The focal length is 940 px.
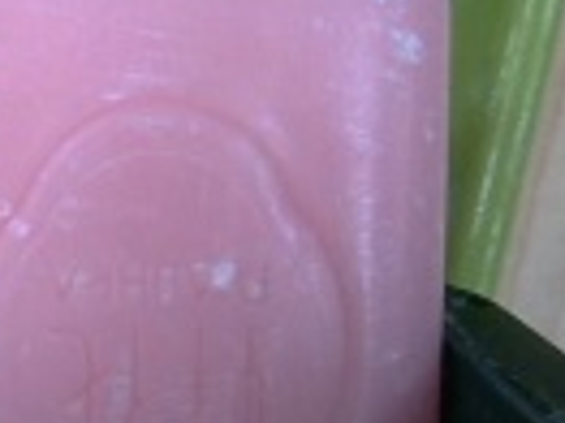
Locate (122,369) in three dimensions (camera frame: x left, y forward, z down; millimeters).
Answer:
(11, 65, 11)

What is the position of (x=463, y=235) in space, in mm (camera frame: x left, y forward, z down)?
(-21, 122, 3)

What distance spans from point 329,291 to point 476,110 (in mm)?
61

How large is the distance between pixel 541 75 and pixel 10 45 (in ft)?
0.25

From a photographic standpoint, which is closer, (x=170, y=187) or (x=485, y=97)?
(x=170, y=187)

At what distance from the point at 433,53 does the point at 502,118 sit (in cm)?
5.0

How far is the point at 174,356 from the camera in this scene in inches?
2.61

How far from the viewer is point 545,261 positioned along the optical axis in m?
0.16

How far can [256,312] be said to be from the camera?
0.07 meters

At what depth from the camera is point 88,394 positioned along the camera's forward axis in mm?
65

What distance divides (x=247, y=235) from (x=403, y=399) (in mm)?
18

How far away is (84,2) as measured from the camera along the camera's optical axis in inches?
2.60

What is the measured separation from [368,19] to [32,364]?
34 millimetres

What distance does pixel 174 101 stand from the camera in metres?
0.07

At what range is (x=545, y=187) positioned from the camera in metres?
0.16

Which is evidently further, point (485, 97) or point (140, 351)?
point (485, 97)

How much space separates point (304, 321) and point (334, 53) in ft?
0.06

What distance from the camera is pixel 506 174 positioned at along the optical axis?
0.12 meters

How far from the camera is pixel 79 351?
0.211 feet

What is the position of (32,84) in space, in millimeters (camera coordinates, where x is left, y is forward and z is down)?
(17, 65, -9)
